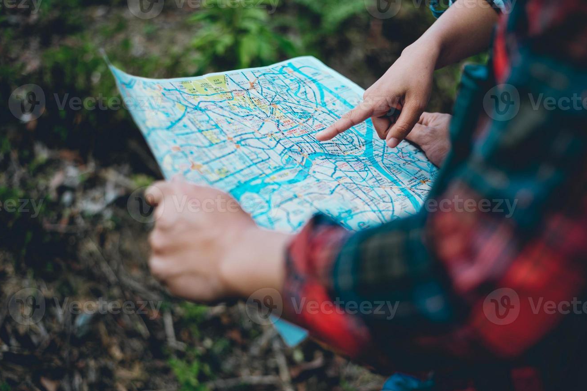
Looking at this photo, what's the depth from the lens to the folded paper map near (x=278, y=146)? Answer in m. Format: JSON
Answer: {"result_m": 0.56}
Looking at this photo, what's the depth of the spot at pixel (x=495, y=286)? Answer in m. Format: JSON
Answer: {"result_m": 0.31}
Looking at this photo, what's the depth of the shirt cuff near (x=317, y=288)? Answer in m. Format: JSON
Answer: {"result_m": 0.36}
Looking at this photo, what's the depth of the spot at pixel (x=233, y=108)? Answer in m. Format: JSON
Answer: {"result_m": 0.59}
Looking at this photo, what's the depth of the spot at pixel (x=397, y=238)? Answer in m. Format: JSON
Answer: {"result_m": 0.34}
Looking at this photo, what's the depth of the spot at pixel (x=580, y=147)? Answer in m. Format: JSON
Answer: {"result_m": 0.30}
